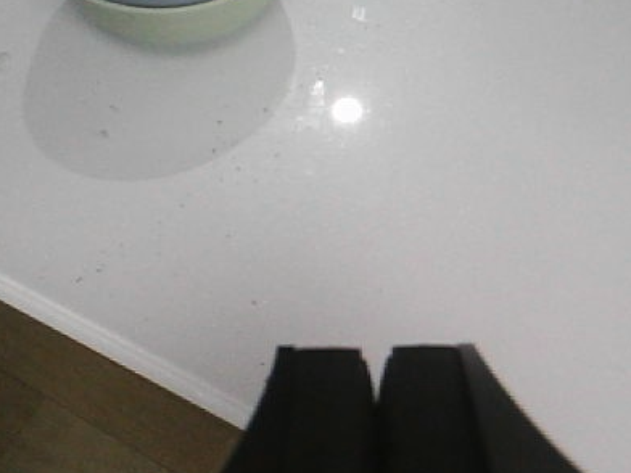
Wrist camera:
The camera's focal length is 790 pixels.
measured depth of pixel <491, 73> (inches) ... 16.9
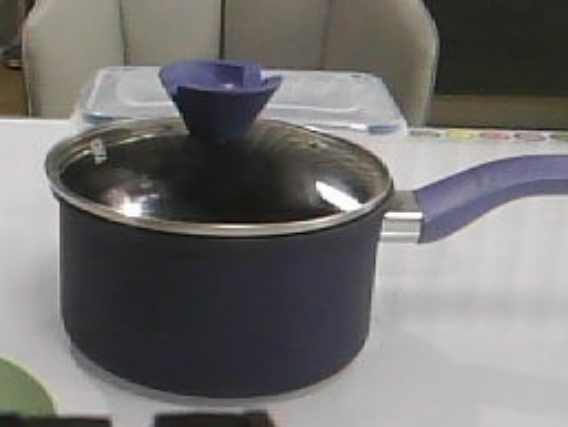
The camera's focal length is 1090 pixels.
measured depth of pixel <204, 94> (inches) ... 20.4
